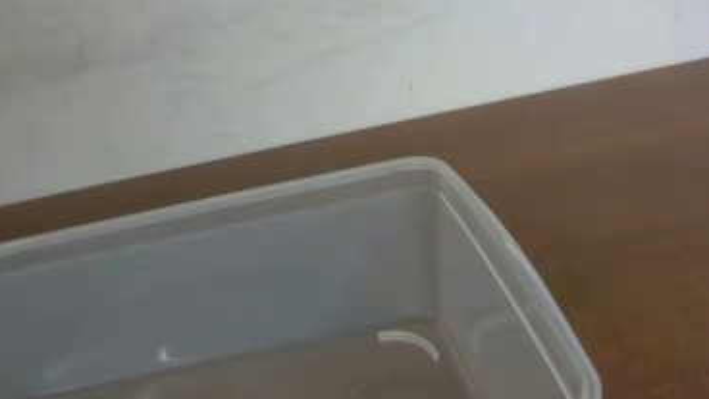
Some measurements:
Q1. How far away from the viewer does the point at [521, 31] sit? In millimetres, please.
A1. 615 millimetres

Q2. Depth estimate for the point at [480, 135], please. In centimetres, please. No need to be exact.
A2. 58 centimetres

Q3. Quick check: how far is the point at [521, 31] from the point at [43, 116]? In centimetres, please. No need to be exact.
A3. 46 centimetres

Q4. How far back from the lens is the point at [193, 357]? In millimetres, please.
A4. 363 millimetres

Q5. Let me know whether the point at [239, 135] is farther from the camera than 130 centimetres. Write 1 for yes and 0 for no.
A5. 0

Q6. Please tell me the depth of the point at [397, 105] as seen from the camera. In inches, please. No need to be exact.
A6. 25 inches

